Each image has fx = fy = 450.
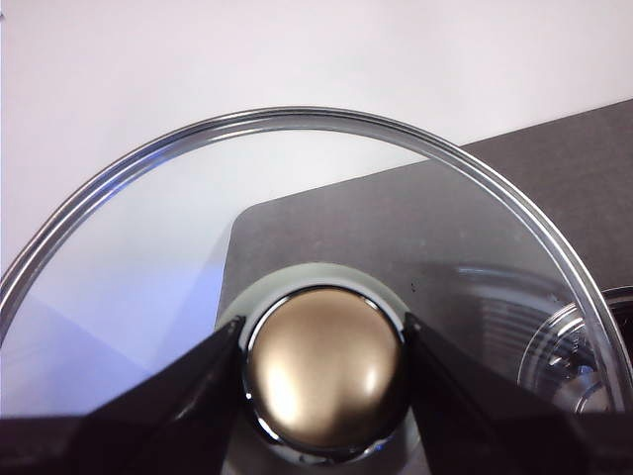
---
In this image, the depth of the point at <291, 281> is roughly 12 cm.
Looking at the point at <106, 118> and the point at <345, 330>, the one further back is the point at <106, 118>.
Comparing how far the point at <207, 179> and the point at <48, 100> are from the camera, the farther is the point at <207, 179>.
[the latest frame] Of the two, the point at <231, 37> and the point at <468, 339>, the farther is the point at <231, 37>.
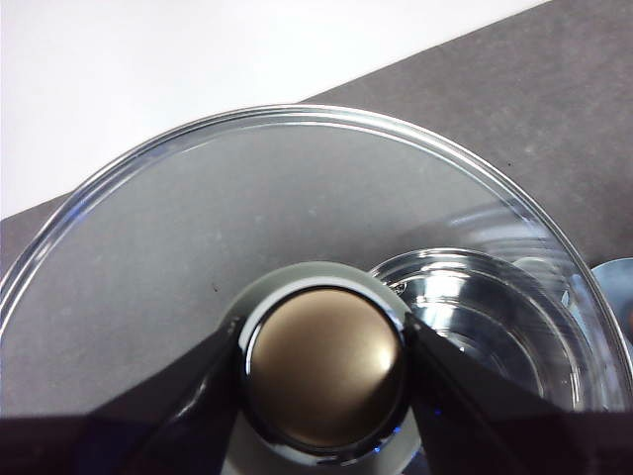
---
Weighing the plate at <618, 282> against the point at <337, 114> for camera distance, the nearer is the point at <337, 114>.
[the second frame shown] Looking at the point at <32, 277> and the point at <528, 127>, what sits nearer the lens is the point at <32, 277>.
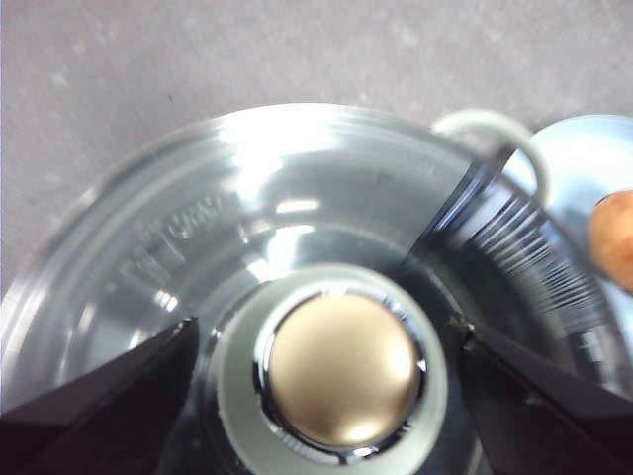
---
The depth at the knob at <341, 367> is 11 cm.
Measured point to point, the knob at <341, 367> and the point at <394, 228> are 12 cm apart.
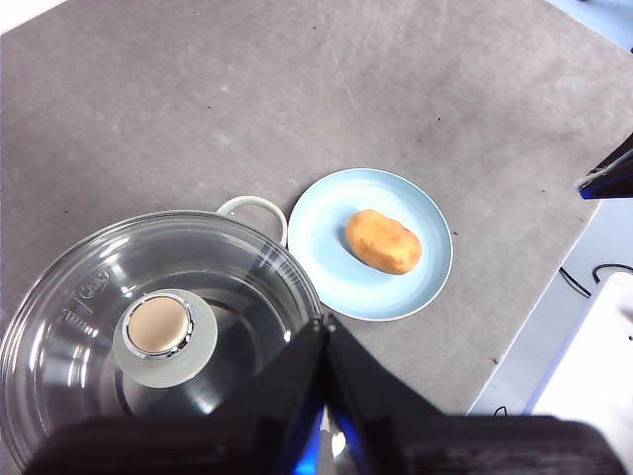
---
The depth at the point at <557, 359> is 58 cm.
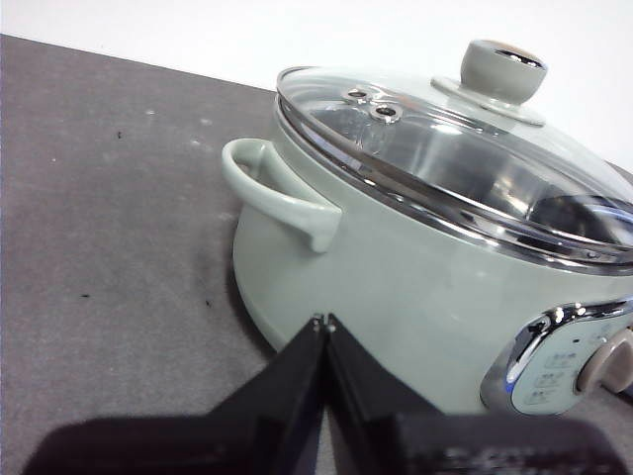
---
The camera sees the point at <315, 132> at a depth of 22 cm.
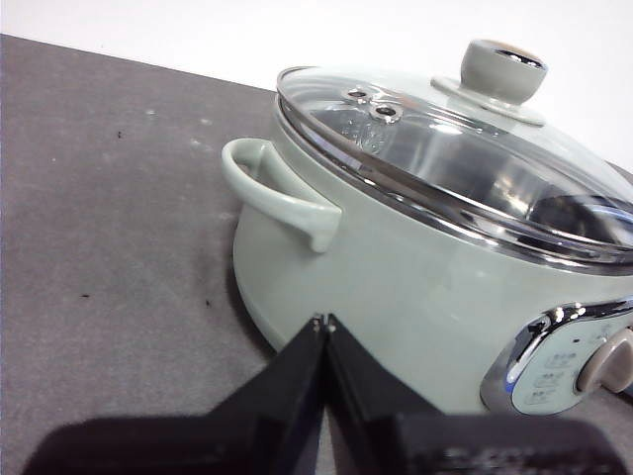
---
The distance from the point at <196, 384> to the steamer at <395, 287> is 13 cm.
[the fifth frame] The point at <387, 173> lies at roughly 19 cm from the camera.
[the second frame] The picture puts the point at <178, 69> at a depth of 66 cm.
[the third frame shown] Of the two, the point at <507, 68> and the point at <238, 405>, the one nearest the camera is the point at <238, 405>.
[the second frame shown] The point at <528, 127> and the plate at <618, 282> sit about 27 cm from each other.
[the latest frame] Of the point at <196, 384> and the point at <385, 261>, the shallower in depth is the point at <385, 261>.
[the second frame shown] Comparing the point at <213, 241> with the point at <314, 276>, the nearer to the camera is the point at <314, 276>.
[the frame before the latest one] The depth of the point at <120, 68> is 62 cm.
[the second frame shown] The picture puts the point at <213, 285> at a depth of 61 cm.
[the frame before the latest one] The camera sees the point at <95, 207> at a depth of 35 cm.
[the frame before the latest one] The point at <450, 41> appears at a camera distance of 76 cm.
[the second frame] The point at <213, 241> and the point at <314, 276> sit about 55 cm from each other.
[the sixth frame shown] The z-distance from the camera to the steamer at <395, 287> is 20 cm.
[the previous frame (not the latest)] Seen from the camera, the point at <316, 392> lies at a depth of 11 cm.
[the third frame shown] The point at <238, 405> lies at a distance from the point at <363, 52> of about 35 cm.
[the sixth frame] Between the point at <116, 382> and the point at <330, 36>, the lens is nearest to the point at <116, 382>.
